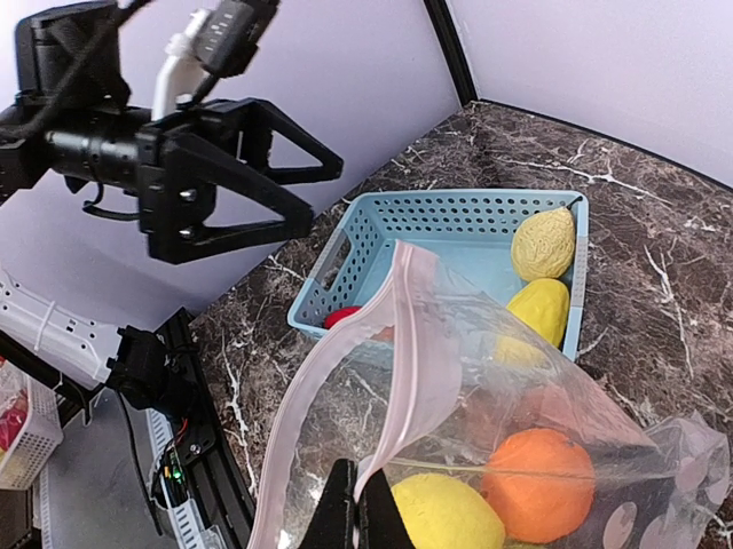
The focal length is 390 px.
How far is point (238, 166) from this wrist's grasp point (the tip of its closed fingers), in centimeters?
14.1

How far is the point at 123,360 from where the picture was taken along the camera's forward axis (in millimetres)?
411

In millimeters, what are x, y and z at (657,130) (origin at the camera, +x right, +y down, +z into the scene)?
(445, -213, 431)

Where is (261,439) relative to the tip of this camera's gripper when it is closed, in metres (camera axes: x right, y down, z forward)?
(-0.114, 0.146, 0.343)

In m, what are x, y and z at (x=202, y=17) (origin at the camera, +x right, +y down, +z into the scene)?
(-0.081, -0.136, 0.165)

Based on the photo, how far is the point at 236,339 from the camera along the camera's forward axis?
0.568 meters

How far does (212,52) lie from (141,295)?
575 mm

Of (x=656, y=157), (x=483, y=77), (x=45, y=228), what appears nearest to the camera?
(x=656, y=157)

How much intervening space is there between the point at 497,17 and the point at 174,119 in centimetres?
61.7

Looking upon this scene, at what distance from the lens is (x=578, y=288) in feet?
0.980

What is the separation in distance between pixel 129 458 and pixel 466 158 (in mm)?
725

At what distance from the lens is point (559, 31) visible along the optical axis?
469 millimetres

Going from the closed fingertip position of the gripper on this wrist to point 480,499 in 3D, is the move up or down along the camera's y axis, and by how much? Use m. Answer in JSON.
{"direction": "down", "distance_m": 0.073}

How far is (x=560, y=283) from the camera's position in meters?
0.351

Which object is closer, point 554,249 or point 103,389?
point 554,249

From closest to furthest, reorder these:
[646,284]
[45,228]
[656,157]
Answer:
[646,284], [656,157], [45,228]

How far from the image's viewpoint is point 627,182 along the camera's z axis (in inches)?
17.25

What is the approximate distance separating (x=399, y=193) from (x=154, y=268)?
43.9 cm

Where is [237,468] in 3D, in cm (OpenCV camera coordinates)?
(-14.3, 23.3, 42.1)

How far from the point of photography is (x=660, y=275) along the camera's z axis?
1.132ft

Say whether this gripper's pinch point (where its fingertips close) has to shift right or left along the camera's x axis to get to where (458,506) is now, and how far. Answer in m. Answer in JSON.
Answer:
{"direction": "right", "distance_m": 0.053}

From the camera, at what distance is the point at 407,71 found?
2.221ft

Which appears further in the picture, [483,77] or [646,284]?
[483,77]

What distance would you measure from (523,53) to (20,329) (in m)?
0.845

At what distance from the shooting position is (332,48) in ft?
1.933

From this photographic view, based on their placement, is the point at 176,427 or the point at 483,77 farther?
the point at 483,77

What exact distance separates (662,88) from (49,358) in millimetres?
1095
